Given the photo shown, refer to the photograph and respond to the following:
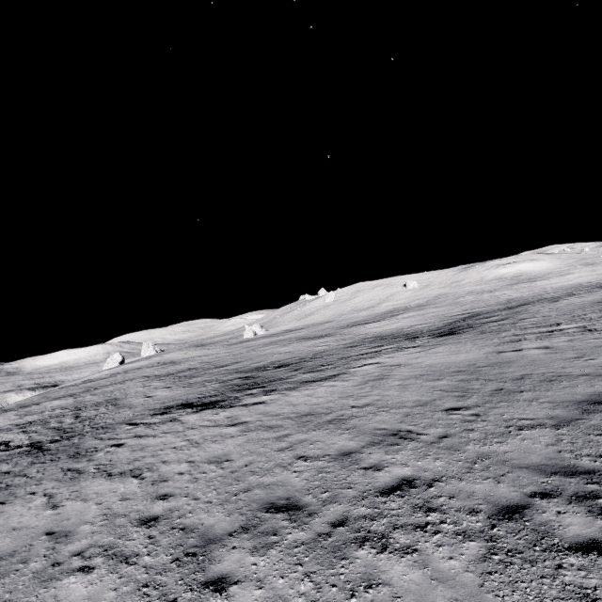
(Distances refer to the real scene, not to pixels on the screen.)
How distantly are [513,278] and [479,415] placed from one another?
218ft

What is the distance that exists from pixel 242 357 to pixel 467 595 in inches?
1494

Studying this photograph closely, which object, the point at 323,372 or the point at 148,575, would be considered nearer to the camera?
the point at 148,575

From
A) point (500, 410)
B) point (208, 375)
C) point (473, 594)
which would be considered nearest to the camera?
point (473, 594)

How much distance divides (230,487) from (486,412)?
7881 mm

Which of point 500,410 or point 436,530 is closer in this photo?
point 436,530

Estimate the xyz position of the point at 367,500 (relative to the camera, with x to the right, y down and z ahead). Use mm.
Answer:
(1406, 4239, 6383)

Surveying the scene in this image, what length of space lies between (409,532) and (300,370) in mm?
17862

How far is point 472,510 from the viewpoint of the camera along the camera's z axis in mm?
5512

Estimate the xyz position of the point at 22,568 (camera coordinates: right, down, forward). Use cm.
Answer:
(-604, 580, 652)

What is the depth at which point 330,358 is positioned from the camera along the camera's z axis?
25.2m

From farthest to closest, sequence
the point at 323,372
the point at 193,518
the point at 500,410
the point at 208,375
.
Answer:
the point at 208,375 → the point at 323,372 → the point at 500,410 → the point at 193,518

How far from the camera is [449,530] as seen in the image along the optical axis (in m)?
5.16

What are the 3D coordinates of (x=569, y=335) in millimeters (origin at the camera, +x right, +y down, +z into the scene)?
(14665, 1875, 16438)

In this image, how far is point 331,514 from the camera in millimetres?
6207

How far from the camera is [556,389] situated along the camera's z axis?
389 inches

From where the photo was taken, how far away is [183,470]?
31.8 feet

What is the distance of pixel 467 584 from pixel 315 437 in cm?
624

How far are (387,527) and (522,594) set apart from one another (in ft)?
6.91

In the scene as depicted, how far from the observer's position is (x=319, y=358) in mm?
26484

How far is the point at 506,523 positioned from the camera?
199 inches

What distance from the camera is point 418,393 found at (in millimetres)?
12297

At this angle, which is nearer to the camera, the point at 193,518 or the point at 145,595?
the point at 145,595
